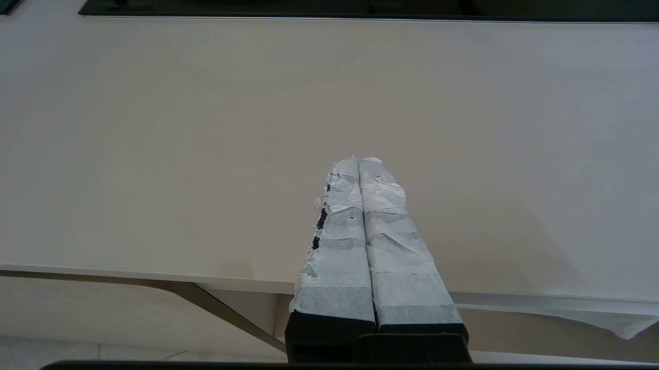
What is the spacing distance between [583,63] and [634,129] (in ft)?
0.27

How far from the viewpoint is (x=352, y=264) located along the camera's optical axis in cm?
8.6

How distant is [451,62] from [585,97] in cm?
12.0

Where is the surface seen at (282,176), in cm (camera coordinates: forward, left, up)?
(26.0, 3.7, 1.1)

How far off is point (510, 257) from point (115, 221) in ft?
0.92

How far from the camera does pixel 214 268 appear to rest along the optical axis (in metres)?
0.23

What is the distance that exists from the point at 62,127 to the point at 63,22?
0.510 ft

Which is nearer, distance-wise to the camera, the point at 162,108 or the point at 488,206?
the point at 488,206

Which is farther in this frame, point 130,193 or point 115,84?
point 115,84

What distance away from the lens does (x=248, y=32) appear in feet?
1.14

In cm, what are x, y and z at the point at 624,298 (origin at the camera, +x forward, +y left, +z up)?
(20.9, -18.6, -6.8)

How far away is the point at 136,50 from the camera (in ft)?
1.10

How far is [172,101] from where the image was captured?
0.30 meters

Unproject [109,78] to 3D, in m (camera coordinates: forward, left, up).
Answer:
(0.317, 0.211, 0.107)

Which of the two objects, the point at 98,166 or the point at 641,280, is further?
the point at 98,166

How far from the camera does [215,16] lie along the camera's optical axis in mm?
360

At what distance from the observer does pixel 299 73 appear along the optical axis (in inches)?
12.41

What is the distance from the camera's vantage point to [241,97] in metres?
0.30

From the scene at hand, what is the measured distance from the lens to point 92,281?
226 millimetres

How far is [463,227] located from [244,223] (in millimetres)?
156

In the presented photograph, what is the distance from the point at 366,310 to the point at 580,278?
212 millimetres
